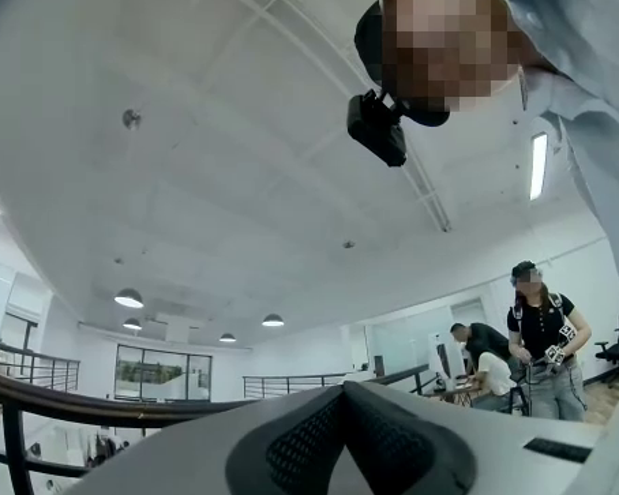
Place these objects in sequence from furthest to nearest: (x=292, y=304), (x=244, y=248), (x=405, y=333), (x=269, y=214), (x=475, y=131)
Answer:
(x=292, y=304)
(x=405, y=333)
(x=244, y=248)
(x=269, y=214)
(x=475, y=131)

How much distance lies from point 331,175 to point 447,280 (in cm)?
274.0

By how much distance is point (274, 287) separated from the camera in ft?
18.69

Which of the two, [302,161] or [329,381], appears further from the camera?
[329,381]

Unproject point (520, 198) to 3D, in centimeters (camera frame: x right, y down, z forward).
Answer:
(368.8, -106.9, 254.7)

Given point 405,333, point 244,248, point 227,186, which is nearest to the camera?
point 227,186

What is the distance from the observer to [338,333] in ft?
15.96

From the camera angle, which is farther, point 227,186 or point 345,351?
point 345,351

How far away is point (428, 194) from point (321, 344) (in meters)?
4.45

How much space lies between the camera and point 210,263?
454.2 centimetres

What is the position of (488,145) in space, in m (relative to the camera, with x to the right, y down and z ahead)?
(2.230, -1.453, 1.973)

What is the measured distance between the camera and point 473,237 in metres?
3.04

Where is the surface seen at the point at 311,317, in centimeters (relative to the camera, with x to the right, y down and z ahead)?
(2.1, 183.4, 524.6)

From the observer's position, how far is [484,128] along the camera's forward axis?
1822mm

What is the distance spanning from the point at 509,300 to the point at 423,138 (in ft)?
10.07

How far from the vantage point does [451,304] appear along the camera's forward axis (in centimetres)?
425.6

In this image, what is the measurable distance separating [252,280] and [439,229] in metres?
4.50

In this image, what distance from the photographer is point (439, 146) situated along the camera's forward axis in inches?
86.75

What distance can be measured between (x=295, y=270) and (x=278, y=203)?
2163 millimetres

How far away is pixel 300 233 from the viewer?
3.98m

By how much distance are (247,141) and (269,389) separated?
22.224ft

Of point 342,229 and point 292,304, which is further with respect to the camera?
point 292,304

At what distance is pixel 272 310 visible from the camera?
645.9 cm
